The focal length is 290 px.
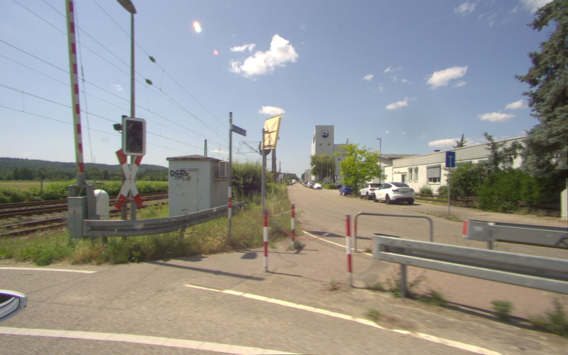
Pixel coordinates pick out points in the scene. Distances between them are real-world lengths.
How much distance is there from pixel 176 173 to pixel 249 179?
4.72 m

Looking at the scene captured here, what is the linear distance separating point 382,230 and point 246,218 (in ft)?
14.5

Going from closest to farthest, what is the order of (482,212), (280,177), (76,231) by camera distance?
(76,231) < (482,212) < (280,177)

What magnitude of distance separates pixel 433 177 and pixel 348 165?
9.08 m

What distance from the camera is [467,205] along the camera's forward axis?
17971 millimetres

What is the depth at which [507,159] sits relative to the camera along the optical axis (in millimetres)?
17173

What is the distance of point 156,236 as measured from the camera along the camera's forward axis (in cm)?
623

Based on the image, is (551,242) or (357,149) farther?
(357,149)

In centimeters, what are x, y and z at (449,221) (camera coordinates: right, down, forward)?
(712, 159, 1253)

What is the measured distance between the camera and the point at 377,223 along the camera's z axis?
11134 millimetres

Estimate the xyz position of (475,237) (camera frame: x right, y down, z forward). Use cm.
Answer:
(318, 88, 485)

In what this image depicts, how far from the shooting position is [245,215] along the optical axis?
914cm

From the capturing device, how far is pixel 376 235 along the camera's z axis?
827 centimetres

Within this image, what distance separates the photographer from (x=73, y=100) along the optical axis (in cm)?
618

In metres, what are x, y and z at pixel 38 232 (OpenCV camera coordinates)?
(-8.00, 1.56, 9.44)

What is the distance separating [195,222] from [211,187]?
422 cm

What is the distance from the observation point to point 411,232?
30.2 feet

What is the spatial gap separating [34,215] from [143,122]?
498 inches

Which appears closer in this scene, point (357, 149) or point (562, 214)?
point (562, 214)

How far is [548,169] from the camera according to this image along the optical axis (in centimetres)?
1155

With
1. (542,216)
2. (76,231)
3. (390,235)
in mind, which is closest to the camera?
(76,231)

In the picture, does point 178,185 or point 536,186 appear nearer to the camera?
point 178,185

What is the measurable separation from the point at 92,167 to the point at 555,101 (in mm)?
16261
